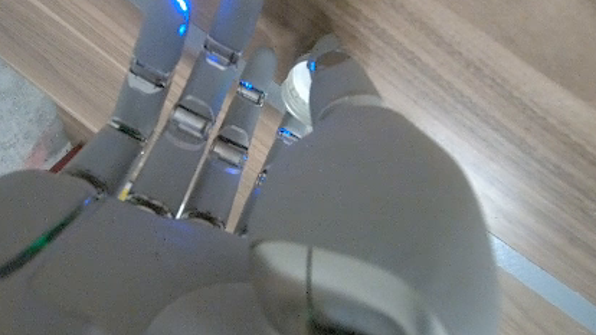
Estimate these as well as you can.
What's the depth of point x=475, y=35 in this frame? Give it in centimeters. 12.7 cm
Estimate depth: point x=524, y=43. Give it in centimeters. 12.3 cm
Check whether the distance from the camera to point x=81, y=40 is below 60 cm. yes
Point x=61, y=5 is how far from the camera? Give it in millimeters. 231 mm
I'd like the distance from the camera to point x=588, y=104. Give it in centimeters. 13.0 cm
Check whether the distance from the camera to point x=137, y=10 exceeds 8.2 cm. yes
